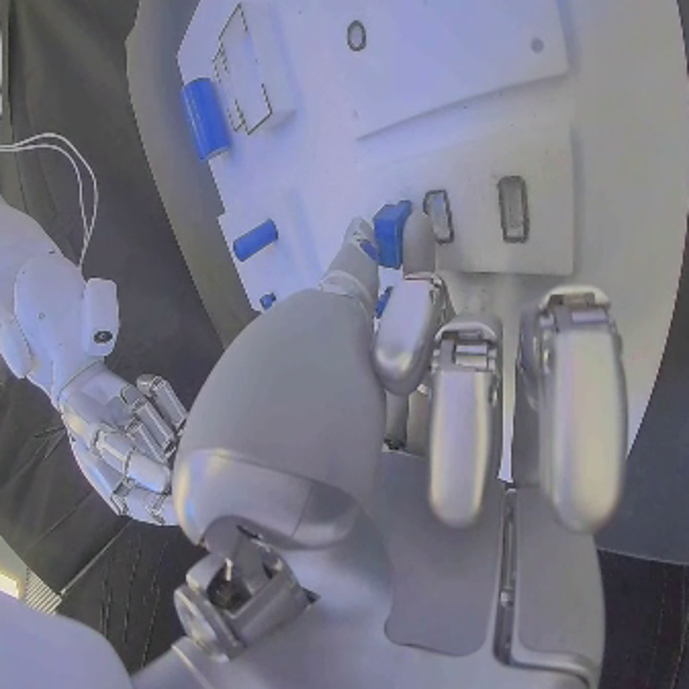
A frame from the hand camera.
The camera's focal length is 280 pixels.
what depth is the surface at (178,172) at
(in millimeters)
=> 380 mm
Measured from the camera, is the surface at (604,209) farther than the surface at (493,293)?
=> nope
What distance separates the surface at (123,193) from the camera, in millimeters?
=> 735 mm
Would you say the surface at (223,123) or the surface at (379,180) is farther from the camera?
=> the surface at (223,123)
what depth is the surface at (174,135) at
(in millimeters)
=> 326 mm
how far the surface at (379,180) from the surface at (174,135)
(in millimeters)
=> 380 mm
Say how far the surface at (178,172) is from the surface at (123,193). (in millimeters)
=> 641 mm
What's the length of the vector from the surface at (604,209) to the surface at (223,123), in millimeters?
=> 285 mm
